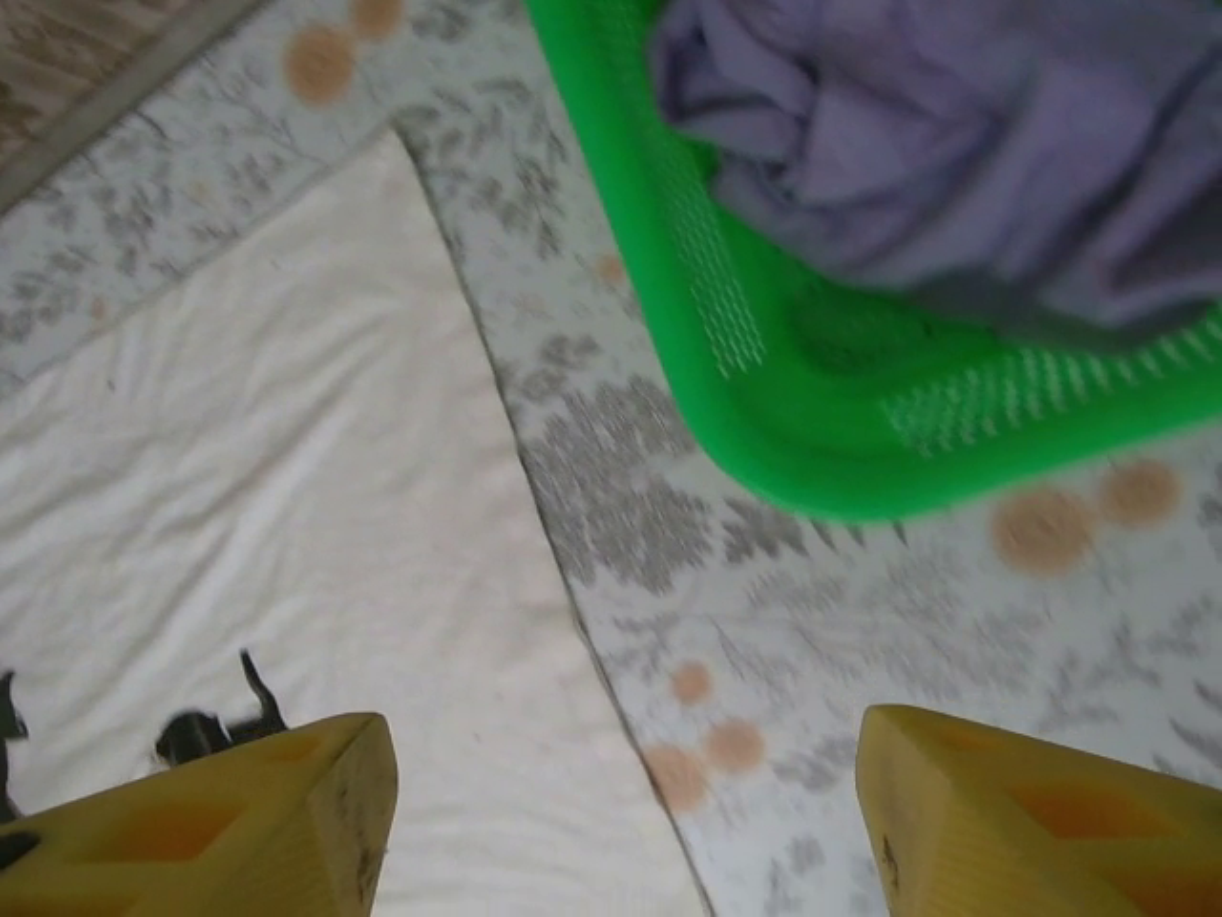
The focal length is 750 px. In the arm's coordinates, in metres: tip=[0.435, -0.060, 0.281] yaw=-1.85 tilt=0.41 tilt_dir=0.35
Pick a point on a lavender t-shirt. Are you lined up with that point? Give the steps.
Lavender t-shirt: pixel (955, 134)
Where the gripper would land: (758, 471)
Gap right in the picture ≈ 0.075 m
Gap up in the picture ≈ 0.132 m
Picture right, in the arm's axes = (cos(yaw), sin(yaw)) = (cos(-1.85), sin(-1.85)) = (-0.276, -0.961)
Picture up, in the arm's axes = (-sin(yaw), cos(yaw)) = (0.961, -0.276)
Move = gap right · picture right + gap up · picture up = 0.075 · (-0.276, -0.961) + 0.132 · (0.961, -0.276) = (0.106, -0.109) m
Goal = tip + move = (0.435, -0.060) + (0.106, -0.109) = (0.541, -0.169) m
Length of the move = √(0.106² + (-0.109)²) = 0.152 m
Lined up (within 0.02 m)? 0.152 ≥ 0.02, so no
